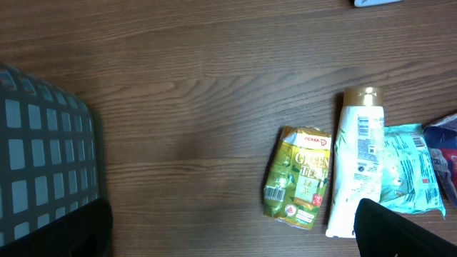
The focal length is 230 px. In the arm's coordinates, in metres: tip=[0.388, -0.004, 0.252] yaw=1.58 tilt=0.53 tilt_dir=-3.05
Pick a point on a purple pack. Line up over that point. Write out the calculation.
Purple pack: pixel (440, 131)
Going straight down, the gripper lands at: (236, 164)
Error right in the image: about 0.267 m
Error up in the image: about 0.048 m
Image right, in the arm's axes = (cos(yaw), sin(yaw)) = (cos(1.58), sin(1.58)) = (-0.009, 1.000)
Image up, in the arm's axes = (-sin(yaw), cos(yaw)) = (-1.000, -0.009)
Move = error right * image right + error up * image up = 0.267 * (-0.009, 1.000) + 0.048 * (-1.000, -0.009) = (-0.050, 0.267) m
New position = tip + move = (0.388, -0.004) + (-0.050, 0.267) = (0.338, 0.263) m
Length of the move = sqrt((-0.050)^2 + 0.267^2) = 0.272 m
Lined up already (within 0.02 m)? 0.272 >= 0.02, so no
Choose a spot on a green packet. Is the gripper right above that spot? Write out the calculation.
Green packet: pixel (294, 190)
Going straight down, the gripper lands at: (236, 164)
Error right in the image: about 0.079 m
Error up in the image: about -0.032 m
Image right, in the arm's axes = (cos(yaw), sin(yaw)) = (cos(1.58), sin(1.58)) = (-0.009, 1.000)
Image up, in the arm's axes = (-sin(yaw), cos(yaw)) = (-1.000, -0.009)
Move = error right * image right + error up * image up = 0.079 * (-0.009, 1.000) + (-0.032) * (-1.000, -0.009) = (0.031, 0.079) m
New position = tip + move = (0.388, -0.004) + (0.031, 0.079) = (0.419, 0.075) m
Length of the move = sqrt(0.031^2 + 0.079^2) = 0.085 m
Lined up (within 0.02 m)? 0.085 >= 0.02, so no
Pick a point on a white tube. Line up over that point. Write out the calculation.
White tube: pixel (359, 143)
Going straight down, the gripper lands at: (236, 164)
Error right in the image: about 0.164 m
Error up in the image: about 0.032 m
Image right, in the arm's axes = (cos(yaw), sin(yaw)) = (cos(1.58), sin(1.58)) = (-0.009, 1.000)
Image up, in the arm's axes = (-sin(yaw), cos(yaw)) = (-1.000, -0.009)
Move = error right * image right + error up * image up = 0.164 * (-0.009, 1.000) + 0.032 * (-1.000, -0.009) = (-0.033, 0.164) m
New position = tip + move = (0.388, -0.004) + (-0.033, 0.164) = (0.355, 0.160) m
Length of the move = sqrt((-0.033)^2 + 0.164^2) = 0.167 m
Lined up already (within 0.02 m)? 0.167 >= 0.02, so no
